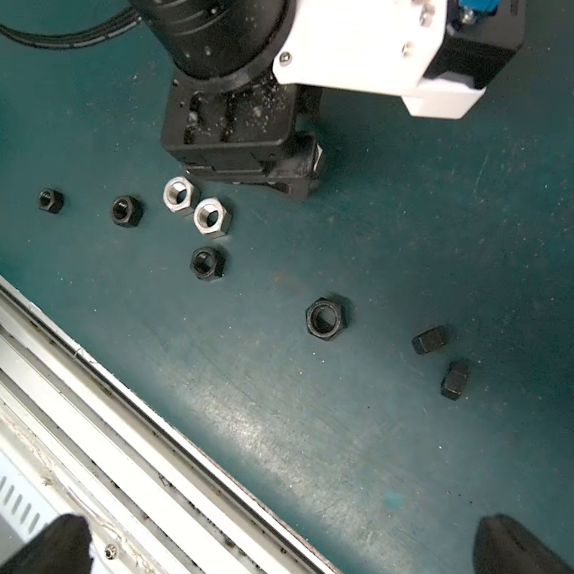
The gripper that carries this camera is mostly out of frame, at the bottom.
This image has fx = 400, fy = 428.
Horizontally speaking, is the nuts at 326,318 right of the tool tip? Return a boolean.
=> true
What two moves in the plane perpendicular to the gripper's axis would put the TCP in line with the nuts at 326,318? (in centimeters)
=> It's 3.3 cm right and 3.4 cm down in the gripper's frame.
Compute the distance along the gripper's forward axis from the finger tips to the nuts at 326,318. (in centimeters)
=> The nuts at 326,318 is 17.4 cm ahead.
